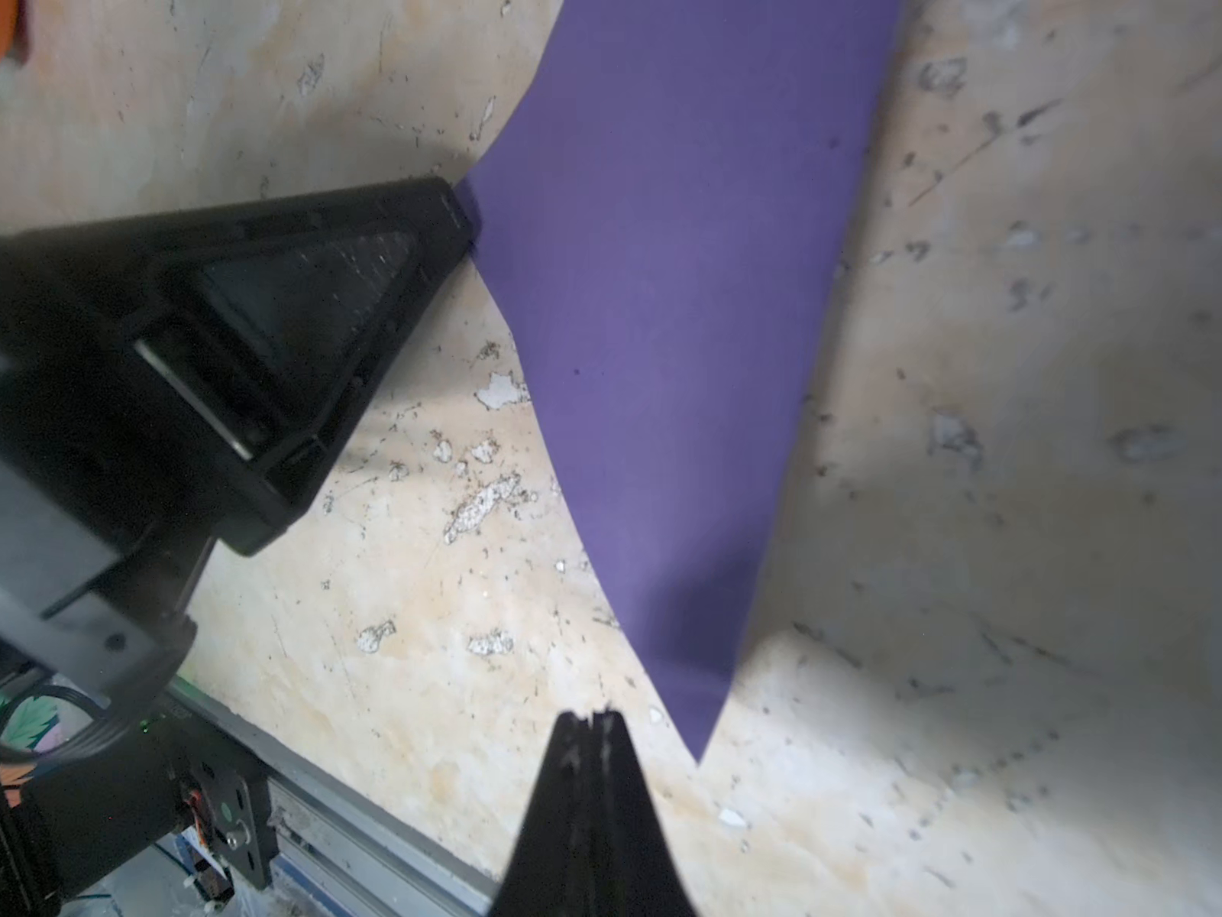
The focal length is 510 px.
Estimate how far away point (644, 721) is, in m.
0.136
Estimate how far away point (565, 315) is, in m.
0.126
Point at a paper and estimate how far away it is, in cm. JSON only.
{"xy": [661, 189], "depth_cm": 10.8}
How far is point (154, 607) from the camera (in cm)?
8.8
